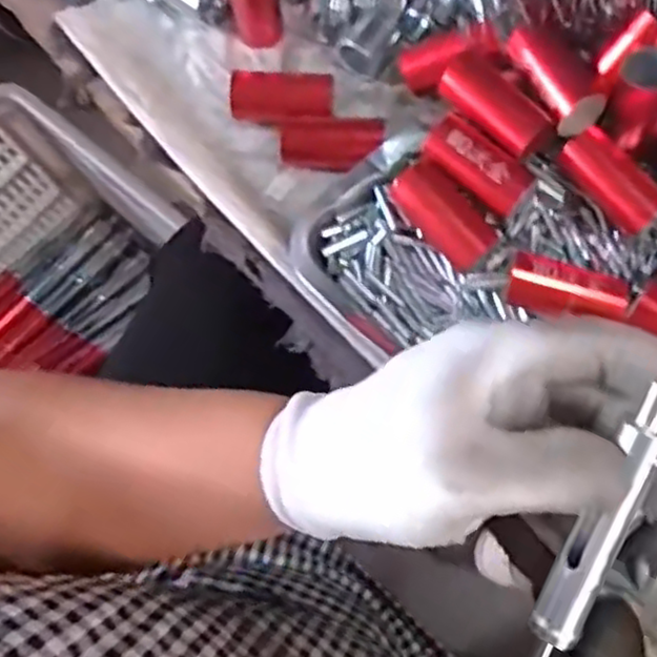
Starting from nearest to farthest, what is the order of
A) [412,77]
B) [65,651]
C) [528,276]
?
[65,651]
[528,276]
[412,77]

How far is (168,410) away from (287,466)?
0.079 metres

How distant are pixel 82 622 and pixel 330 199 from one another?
9.57 inches

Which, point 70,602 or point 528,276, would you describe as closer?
point 70,602

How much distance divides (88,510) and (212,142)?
0.235 m

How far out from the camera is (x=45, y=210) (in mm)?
1063

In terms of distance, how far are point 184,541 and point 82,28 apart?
0.329 metres

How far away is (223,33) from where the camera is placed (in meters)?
0.476

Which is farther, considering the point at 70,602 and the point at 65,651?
the point at 70,602

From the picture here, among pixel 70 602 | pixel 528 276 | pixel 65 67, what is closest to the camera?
pixel 70 602

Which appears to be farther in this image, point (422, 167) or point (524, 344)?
point (422, 167)

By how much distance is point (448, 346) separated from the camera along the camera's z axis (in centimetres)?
24.4

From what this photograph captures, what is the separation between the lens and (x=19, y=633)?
0.749 feet

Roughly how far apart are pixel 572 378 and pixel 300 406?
0.097m

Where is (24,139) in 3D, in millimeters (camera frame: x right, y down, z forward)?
(-370, -236, 947)

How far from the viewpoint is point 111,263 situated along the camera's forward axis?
3.493 feet

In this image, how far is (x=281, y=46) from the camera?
474mm

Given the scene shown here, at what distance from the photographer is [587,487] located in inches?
8.87

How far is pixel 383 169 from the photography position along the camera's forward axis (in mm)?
407

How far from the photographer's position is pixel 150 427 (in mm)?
313

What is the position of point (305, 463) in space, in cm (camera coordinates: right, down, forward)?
(-0.7, 4.6, 25.6)

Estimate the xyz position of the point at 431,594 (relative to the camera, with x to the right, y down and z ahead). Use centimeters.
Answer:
(12.4, 31.0, 84.9)

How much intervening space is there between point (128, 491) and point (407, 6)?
1.075 feet
